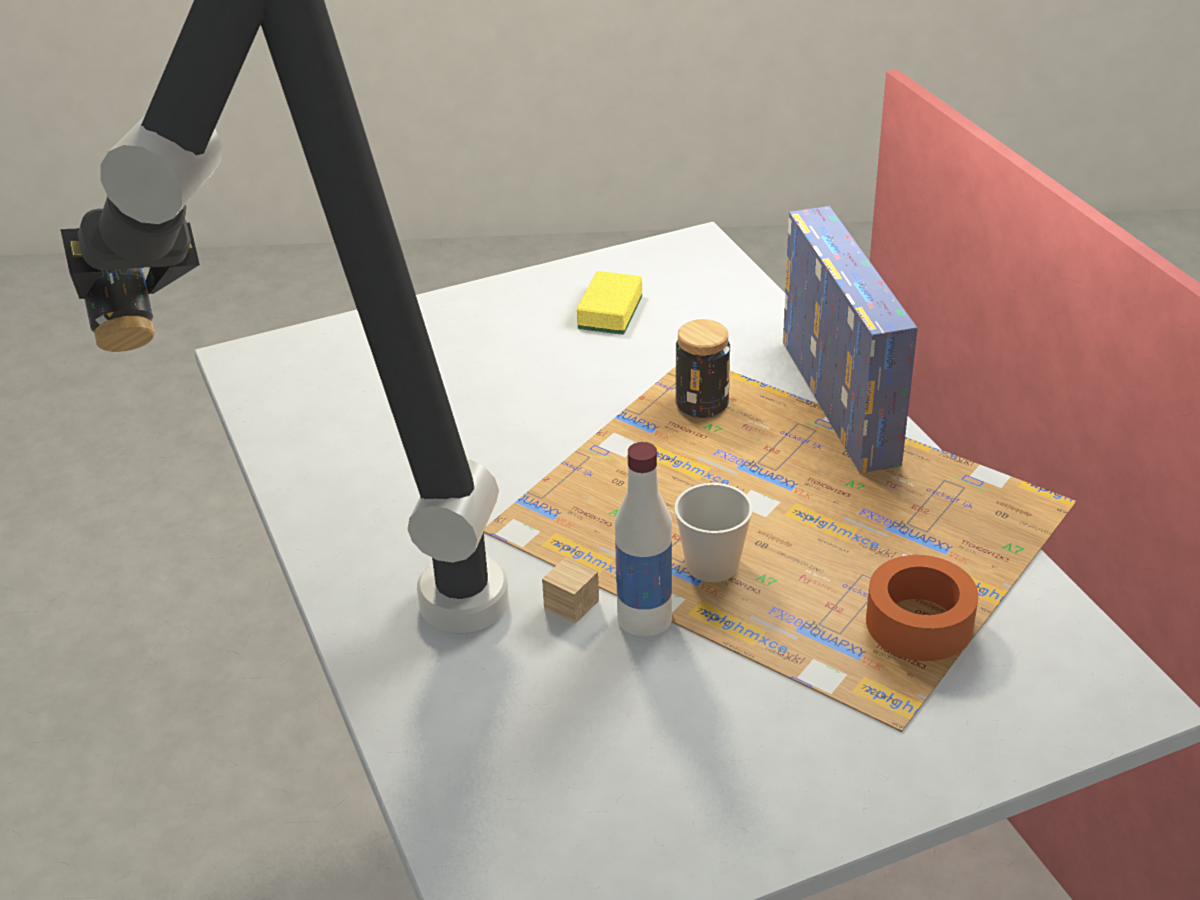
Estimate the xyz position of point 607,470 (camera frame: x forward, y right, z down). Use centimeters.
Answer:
(194.7, 0.9, 2.5)

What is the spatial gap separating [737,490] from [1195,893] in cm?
100.3

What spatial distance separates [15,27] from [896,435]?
285.1 cm

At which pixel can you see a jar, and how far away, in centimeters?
[702, 368], 197.2 centimeters

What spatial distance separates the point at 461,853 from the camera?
150.0 cm

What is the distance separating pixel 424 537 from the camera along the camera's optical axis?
1663mm

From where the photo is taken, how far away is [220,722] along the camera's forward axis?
9.560ft

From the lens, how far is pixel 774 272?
4093 mm

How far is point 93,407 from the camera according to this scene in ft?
12.16

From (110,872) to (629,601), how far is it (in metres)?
1.39

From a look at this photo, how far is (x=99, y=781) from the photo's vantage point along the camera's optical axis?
2811mm

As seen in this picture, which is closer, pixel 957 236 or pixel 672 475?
pixel 672 475

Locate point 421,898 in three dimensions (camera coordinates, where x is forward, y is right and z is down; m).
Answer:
(1.462, -0.164, 0.412)

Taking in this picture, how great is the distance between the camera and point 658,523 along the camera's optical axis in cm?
163.2

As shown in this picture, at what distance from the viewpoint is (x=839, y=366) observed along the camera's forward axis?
1.94 metres

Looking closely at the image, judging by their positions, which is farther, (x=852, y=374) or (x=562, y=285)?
(x=562, y=285)

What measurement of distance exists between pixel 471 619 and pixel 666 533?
241mm

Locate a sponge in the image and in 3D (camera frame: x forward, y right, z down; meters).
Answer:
(609, 302), at (2.189, 0.013, -0.203)

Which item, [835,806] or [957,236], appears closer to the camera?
[835,806]
